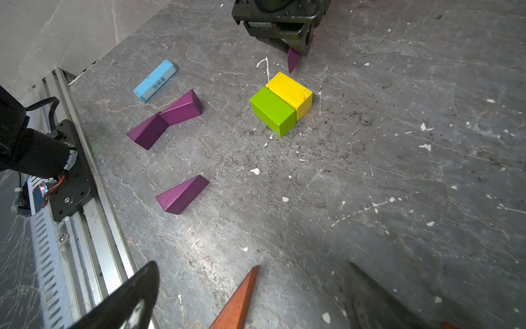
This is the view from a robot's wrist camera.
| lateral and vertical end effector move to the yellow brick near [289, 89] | right by 0.05m and up by 0.06m |
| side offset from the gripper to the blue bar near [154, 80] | left by 0.19m |
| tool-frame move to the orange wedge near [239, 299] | left by 0.01m, down by 0.09m and forward by 0.04m |
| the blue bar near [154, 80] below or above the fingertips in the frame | above |
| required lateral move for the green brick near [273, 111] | right |
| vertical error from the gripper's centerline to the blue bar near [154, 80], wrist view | up by 0.07m |
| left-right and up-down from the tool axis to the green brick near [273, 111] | right by 0.02m and up by 0.04m |
